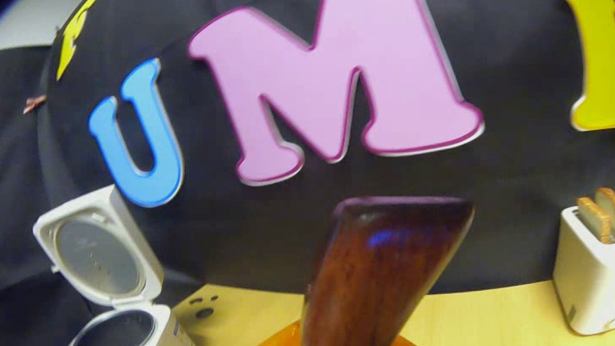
how far away is the wooden spoon at [374, 295] from the camera in this shot
Reply in plain English.

About 5.2 centimetres.

how far away is point [535, 246] from the camera in this shot
Reply in plain English.

About 35.4 centimetres.

how far away is point [384, 169] from the camera in this shot
Reply in plain English.

About 38.8 centimetres.

how far away is point [478, 245] from the camera in this shot
Reply in plain English.

About 39.7 centimetres.

how far away is point [142, 33] from the camera in this shot
Reply in plain English.

About 38.9 centimetres.

